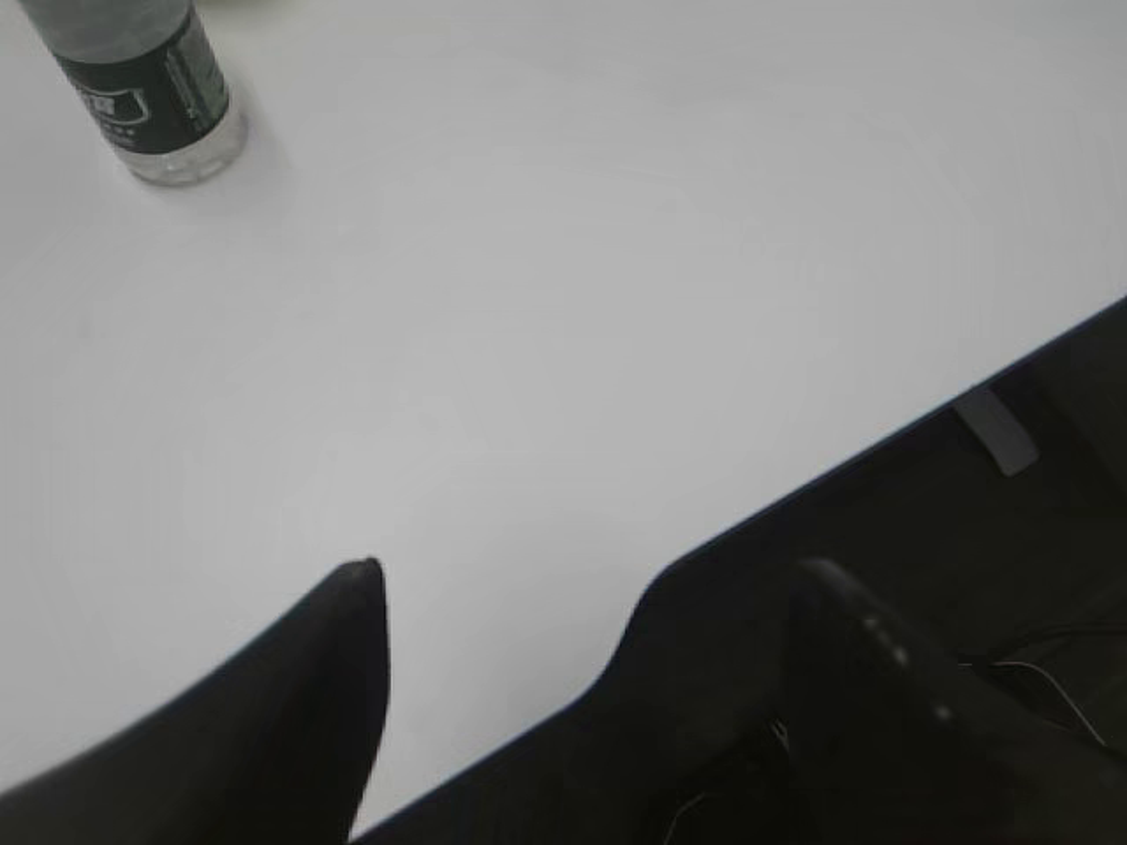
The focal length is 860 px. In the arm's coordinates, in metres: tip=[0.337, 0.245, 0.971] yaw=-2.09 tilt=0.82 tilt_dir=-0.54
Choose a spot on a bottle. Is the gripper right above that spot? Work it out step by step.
Bottle: pixel (138, 60)
Where the gripper would land: (542, 790)
Error right in the picture ≈ -0.165 m
Error up in the picture ≈ 0.238 m
Picture right, in the arm's axes = (cos(yaw), sin(yaw)) = (cos(-2.09), sin(-2.09)) = (-0.496, -0.868)
Picture up, in the arm's axes = (-sin(yaw), cos(yaw)) = (0.868, -0.496)
Move = error right × picture right + error up × picture up = -0.165 × (-0.496, -0.868) + 0.238 × (0.868, -0.496) = (0.288, 0.025) m
Goal = tip + move = (0.337, 0.245) + (0.288, 0.025) = (0.625, 0.270) m
Distance to move = √(0.288² + 0.025²) = 0.289 m
Lined up (within 0.02 m)? 0.289 ≥ 0.02, so no
